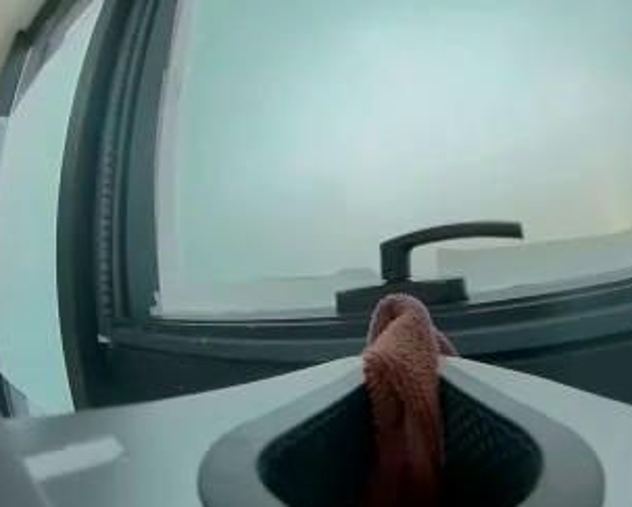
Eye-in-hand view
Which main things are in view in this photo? A window, its handle, a cloth and a gripper
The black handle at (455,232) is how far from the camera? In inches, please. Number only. 9.1
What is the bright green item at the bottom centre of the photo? It is a reddish-brown cloth, not green
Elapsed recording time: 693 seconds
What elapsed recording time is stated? 693 seconds
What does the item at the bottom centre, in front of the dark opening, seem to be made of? It seems to be made of a soft, textured fabric.
